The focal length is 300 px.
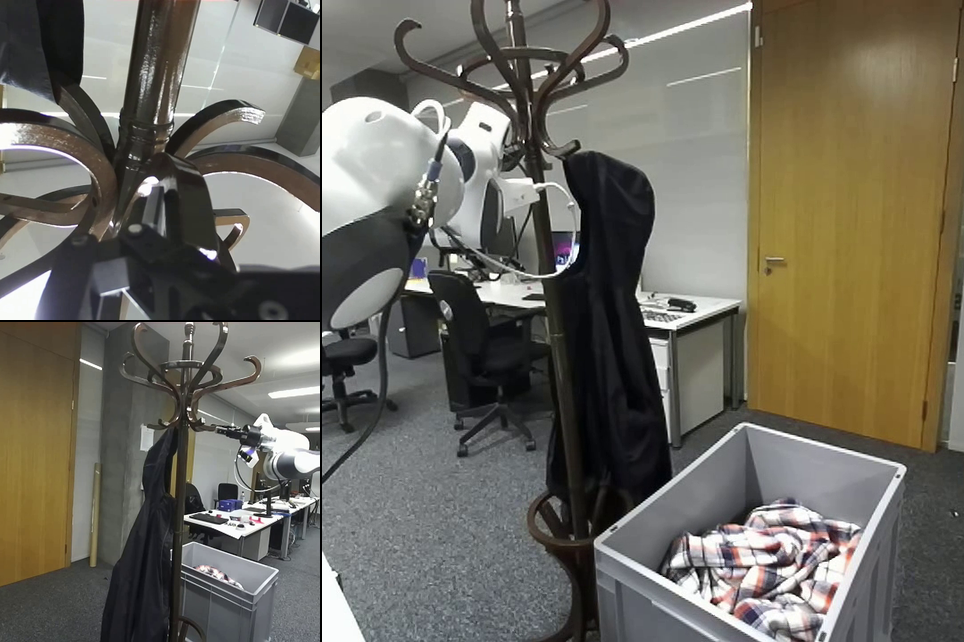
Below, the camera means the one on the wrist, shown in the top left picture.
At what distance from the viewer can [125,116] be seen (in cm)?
23.2

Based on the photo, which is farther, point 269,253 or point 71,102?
point 269,253

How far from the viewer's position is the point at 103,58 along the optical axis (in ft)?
7.97

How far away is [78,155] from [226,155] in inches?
4.11

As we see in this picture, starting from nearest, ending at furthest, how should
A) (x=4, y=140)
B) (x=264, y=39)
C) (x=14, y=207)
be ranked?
(x=4, y=140) → (x=14, y=207) → (x=264, y=39)

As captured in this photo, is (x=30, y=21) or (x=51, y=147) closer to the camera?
(x=51, y=147)

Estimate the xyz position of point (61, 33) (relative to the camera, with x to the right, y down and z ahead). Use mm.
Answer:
(-77, -100, 247)

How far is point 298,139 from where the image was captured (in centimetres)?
440.6

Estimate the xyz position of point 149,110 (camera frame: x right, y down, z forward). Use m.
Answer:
(-0.007, -0.036, 0.224)

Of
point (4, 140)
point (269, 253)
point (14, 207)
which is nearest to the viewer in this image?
point (4, 140)

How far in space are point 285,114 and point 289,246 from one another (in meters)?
2.61

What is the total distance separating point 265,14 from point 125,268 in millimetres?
3329

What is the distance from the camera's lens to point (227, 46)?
3081mm

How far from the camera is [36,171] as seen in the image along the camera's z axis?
248.3 centimetres

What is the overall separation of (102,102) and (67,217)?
7.914 ft

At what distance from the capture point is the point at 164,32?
196mm

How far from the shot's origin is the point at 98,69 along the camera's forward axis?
96.69 inches

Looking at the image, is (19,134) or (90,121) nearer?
(19,134)

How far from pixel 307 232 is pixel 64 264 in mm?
2993

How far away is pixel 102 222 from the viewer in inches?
10.57

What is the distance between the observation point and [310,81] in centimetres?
414.7

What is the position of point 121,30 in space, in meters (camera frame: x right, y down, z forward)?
(-0.291, -1.002, 2.386)

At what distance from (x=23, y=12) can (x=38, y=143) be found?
107mm
